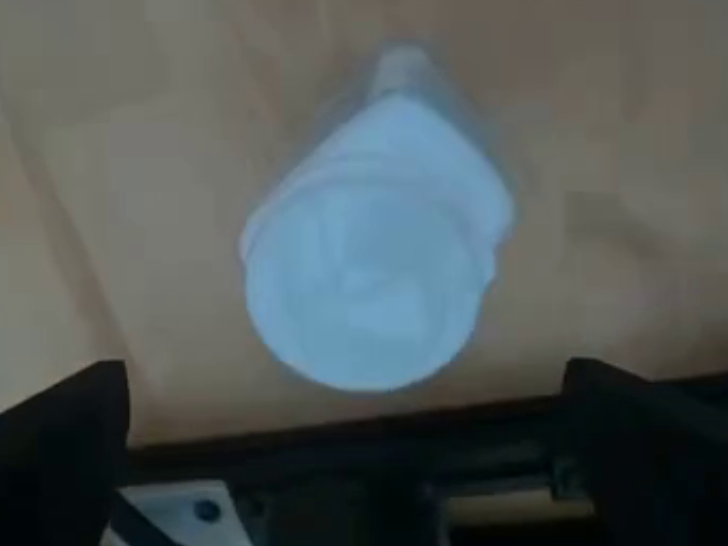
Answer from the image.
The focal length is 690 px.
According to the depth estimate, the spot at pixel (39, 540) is 74mm from the camera.
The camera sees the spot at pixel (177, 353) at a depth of 210mm.
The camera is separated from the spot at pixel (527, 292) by 194mm.
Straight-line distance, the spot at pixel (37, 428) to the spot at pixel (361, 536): 134mm.
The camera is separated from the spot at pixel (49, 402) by 85mm.
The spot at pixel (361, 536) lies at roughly 193mm from the camera.
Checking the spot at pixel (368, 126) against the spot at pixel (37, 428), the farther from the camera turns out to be the spot at pixel (368, 126).
